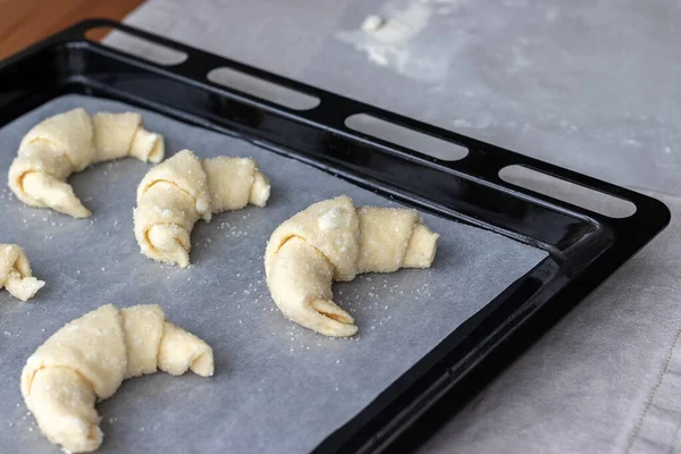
Is the surface at column 674, row 187 or is the surface at column 237, row 346 the farther one from the camera? Use a full sentence.

In this photo, of the surface at column 674, row 187 and the surface at column 237, row 346, the more distant one is the surface at column 674, row 187.

Taking depth into account, what's the distance between the surface at column 629, row 274 and the crescent-shaped dough @ column 339, row 257? Use a full sentence.

The straight-line distance between the surface at column 629, row 274 and the crescent-shaped dough @ column 339, row 257 is 6.2 inches.

the depth at the crescent-shaped dough @ column 339, row 257? Use a full sentence.

The distance from the camera to the crescent-shaped dough @ column 339, row 257 is 27.0 inches.

Guess how far the surface at column 391, row 275 is from the lens. Use a full sentence.

The camera is separated from the surface at column 391, row 275 by 27.7 inches.

What's the range from the camera to the surface at column 629, row 274? Use a full sentence.

From the viewpoint of this photo, the surface at column 629, row 274 is 28.7 inches away.

how far between the surface at column 391, row 275 and the surface at column 674, row 187
Use a full sentence.

The Euclidean distance from the surface at column 391, row 275 to the surface at column 674, row 187 measures 8.1 inches.

